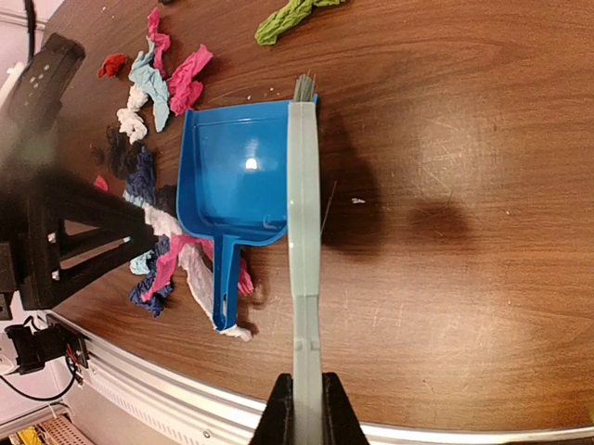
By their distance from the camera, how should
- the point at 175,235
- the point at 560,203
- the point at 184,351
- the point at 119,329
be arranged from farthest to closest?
the point at 119,329
the point at 184,351
the point at 175,235
the point at 560,203

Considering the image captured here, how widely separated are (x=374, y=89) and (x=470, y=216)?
0.349 ft

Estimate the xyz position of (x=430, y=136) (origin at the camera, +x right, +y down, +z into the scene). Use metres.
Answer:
(0.083, -0.054, 0.188)

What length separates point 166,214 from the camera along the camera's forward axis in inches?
10.35

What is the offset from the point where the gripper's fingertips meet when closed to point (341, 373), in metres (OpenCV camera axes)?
(0.030, 0.066, 0.136)

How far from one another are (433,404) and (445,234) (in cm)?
13.1

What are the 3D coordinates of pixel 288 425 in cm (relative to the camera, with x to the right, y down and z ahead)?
(-0.3, 5.1, 6.7)

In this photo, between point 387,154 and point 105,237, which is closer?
point 105,237

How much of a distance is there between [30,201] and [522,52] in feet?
0.970

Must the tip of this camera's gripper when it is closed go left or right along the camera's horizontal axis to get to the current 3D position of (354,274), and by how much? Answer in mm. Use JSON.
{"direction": "right", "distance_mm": 35}

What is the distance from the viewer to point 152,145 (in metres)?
0.303

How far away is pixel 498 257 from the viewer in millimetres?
174

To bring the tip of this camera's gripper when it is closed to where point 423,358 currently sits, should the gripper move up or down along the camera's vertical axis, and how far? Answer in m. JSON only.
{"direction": "down", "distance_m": 0.044}

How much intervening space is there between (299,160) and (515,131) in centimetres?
15.6

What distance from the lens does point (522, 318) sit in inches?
6.58

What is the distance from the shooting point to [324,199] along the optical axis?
22.4 cm

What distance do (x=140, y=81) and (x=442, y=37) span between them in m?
0.288

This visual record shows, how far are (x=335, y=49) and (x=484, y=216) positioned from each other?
158 mm

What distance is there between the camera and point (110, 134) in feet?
1.073

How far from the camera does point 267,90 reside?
23.7cm

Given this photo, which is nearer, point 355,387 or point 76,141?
point 355,387

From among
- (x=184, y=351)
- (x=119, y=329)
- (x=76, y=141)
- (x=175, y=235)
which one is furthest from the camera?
(x=76, y=141)

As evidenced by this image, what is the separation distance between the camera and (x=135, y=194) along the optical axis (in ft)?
0.986

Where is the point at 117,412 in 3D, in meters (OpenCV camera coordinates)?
(-0.320, 0.333, 0.413)

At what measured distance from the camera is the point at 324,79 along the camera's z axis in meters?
0.216

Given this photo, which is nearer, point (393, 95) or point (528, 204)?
point (528, 204)

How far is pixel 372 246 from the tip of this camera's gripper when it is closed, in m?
0.133
